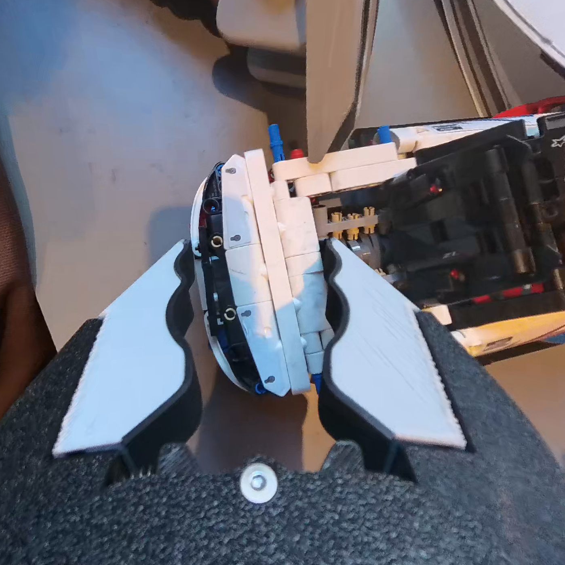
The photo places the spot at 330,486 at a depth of 53 millimeters.
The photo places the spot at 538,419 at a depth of 198 millimeters.
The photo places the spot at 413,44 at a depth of 203 millimeters.
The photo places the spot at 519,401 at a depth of 197 millimeters.
